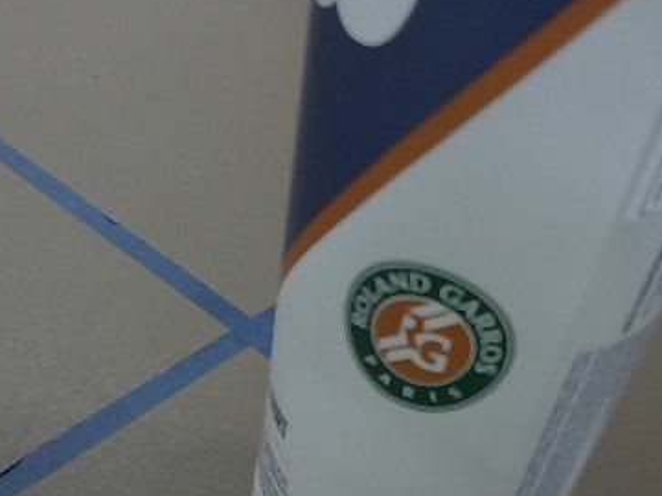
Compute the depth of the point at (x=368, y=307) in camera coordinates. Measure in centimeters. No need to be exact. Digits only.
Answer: 14
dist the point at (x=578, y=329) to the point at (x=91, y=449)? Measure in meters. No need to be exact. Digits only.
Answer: 0.17
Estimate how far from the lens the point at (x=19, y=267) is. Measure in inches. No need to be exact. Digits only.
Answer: 13
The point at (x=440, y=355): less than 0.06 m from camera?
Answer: no
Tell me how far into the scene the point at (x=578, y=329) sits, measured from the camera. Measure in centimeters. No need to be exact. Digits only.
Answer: 13
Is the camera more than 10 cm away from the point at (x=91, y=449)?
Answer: yes
